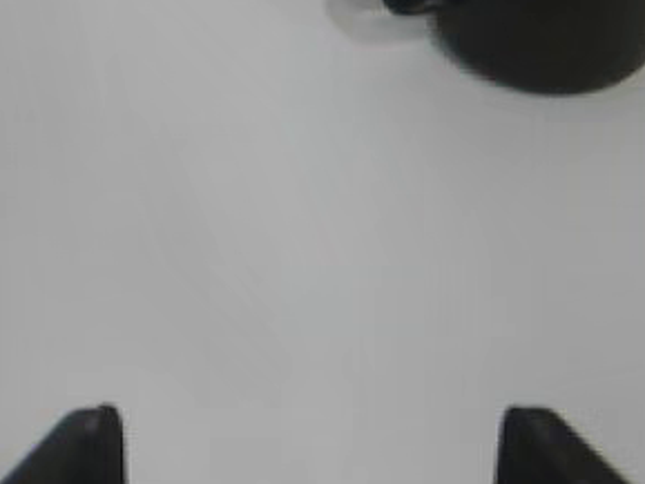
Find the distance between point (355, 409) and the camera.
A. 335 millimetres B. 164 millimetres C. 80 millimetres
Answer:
A
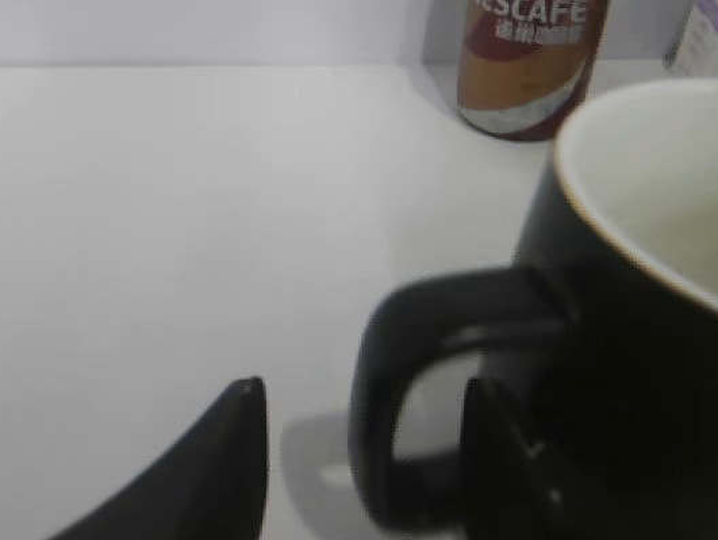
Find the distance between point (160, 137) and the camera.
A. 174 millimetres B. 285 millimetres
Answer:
B
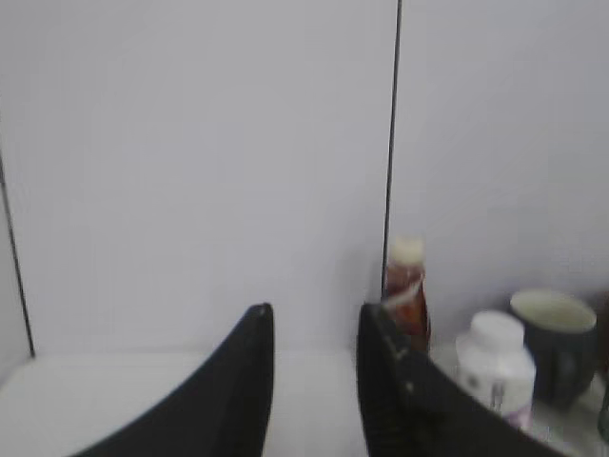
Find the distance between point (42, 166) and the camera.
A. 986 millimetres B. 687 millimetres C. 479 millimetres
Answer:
C
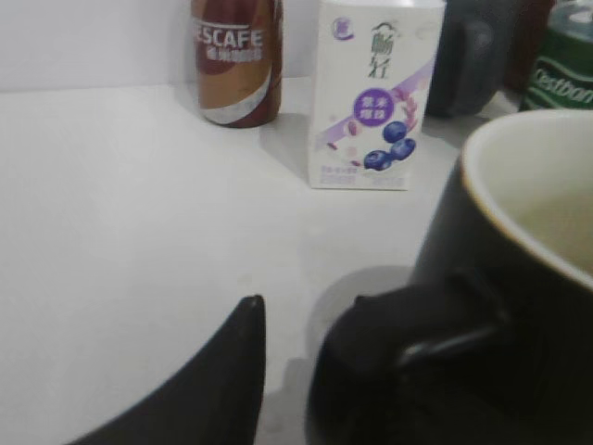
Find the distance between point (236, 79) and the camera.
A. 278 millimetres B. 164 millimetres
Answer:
A
